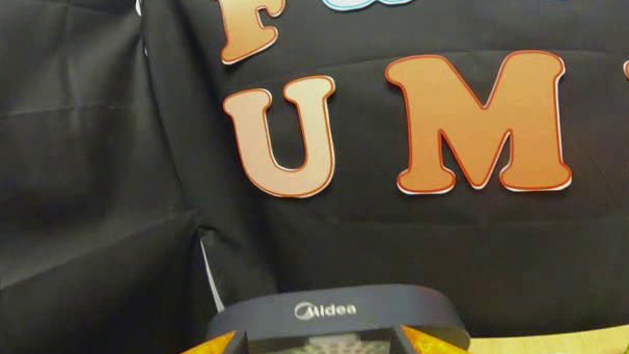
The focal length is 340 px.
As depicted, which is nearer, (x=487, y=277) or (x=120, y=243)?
(x=487, y=277)

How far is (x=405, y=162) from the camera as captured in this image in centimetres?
65.0

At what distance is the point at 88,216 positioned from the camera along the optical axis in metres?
0.66

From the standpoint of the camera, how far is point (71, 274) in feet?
1.87

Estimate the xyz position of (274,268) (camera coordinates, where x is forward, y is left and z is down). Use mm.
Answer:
(965, 121, 313)

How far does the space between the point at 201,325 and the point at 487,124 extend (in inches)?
44.08

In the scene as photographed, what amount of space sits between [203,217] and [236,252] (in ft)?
0.54

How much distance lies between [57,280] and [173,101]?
679mm

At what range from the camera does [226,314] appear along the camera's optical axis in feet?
0.70

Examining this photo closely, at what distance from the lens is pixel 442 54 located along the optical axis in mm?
580

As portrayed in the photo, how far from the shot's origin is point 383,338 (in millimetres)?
179

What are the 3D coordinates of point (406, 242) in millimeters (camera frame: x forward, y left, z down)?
(674, -196, 156)

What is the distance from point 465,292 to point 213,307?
0.88 metres

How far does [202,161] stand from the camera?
968mm

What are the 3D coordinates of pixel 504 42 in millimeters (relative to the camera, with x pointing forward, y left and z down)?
(518, -366, -301)

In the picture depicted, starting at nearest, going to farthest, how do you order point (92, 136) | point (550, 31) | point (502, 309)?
point (550, 31), point (502, 309), point (92, 136)

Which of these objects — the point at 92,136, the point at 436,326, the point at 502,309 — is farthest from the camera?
the point at 92,136

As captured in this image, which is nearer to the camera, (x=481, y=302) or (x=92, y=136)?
(x=481, y=302)

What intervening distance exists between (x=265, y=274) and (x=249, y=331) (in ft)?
2.85

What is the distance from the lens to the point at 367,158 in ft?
2.27

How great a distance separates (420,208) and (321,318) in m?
0.51

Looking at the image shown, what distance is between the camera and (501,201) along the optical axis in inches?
22.23

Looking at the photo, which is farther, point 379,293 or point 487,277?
point 487,277
